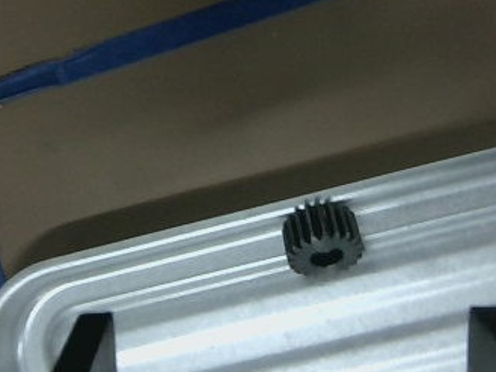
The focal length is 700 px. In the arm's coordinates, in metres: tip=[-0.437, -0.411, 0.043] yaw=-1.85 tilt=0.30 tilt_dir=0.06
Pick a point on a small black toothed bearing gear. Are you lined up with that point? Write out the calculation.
Small black toothed bearing gear: at (321, 235)
Going straight down, the gripper lands at: (294, 309)
Error right in the picture: about 0.008 m
Error up in the picture: about 0.021 m
Picture right, in the arm's axes = (cos(yaw), sin(yaw)) = (cos(-1.85), sin(-1.85)) = (-0.276, -0.961)
Picture up, in the arm's axes = (-sin(yaw), cos(yaw)) = (0.961, -0.276)
Move = error right * picture right + error up * picture up = 0.008 * (-0.276, -0.961) + 0.021 * (0.961, -0.276) = (0.018, -0.013) m
Goal = tip + move = (-0.437, -0.411) + (0.018, -0.013) = (-0.419, -0.424) m
Distance to move = sqrt(0.018^2 + (-0.013)^2) = 0.022 m
Lined up (within 0.02 m)? 0.022 >= 0.02, so no
